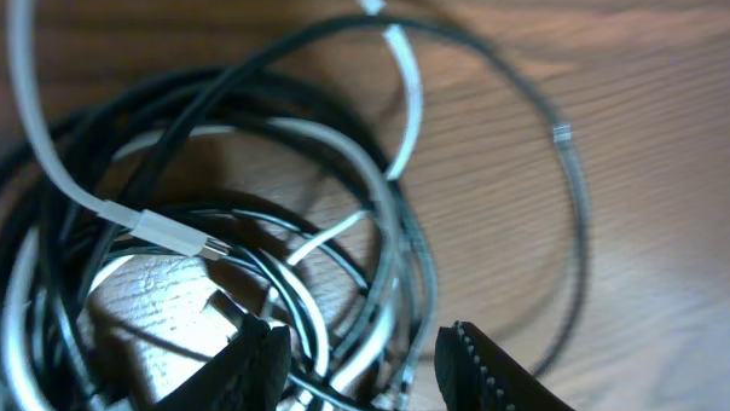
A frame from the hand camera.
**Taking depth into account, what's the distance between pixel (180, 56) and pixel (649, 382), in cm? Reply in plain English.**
The direct distance between pixel (180, 56) and pixel (649, 382) works out to 31 centimetres.

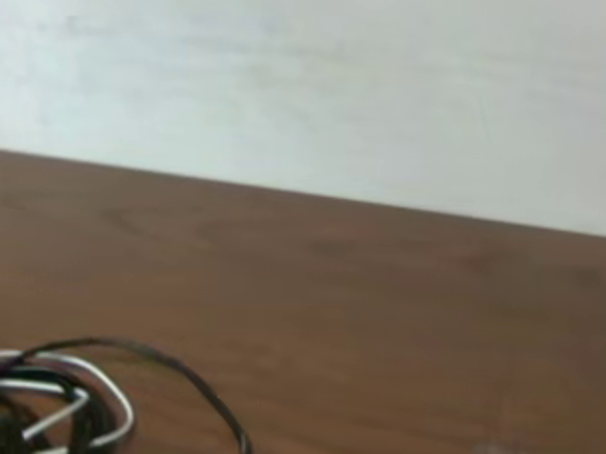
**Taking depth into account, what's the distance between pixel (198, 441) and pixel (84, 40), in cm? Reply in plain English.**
The direct distance between pixel (198, 441) and pixel (84, 40) works out to 45 centimetres.

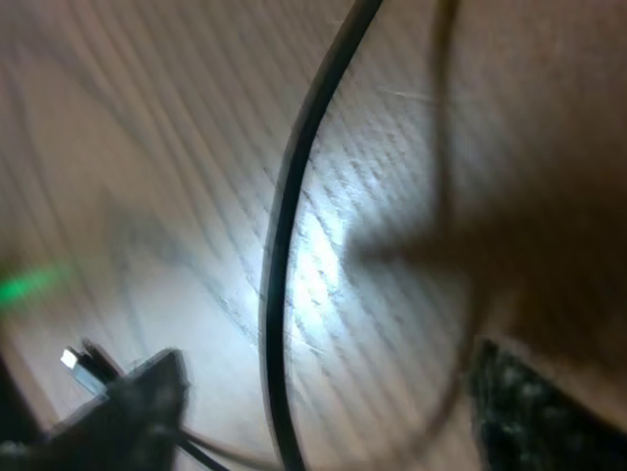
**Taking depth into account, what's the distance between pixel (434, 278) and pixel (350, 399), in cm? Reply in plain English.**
The direct distance between pixel (434, 278) and pixel (350, 399) works out to 5 centimetres.

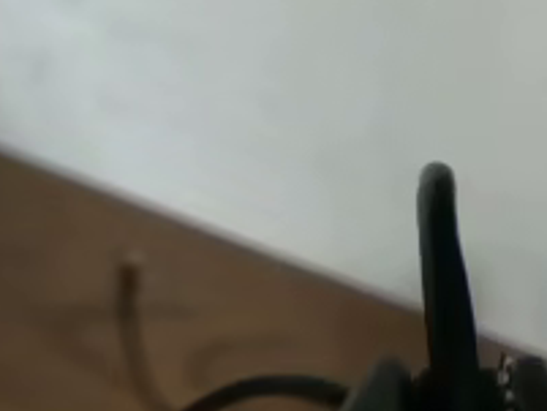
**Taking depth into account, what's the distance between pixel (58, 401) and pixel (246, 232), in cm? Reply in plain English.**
The direct distance between pixel (58, 401) and pixel (246, 232) works out to 19 centimetres.

